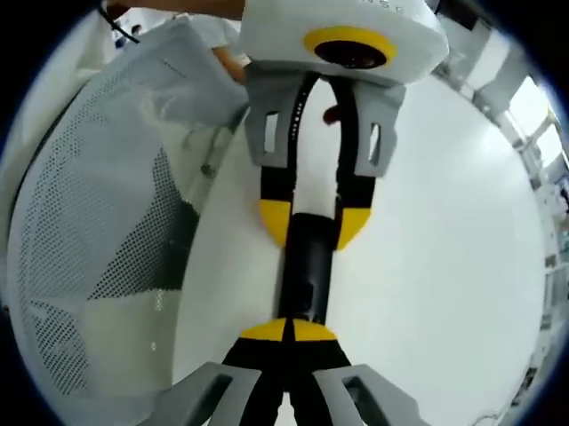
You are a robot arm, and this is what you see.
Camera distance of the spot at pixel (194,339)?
13.3 centimeters.

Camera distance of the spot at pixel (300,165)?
18.7 centimeters.

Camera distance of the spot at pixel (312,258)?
14.7 centimeters.

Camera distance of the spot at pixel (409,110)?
23.5 centimeters.

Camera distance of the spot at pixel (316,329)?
9.0 centimeters.

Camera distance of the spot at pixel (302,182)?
18.1 centimeters.

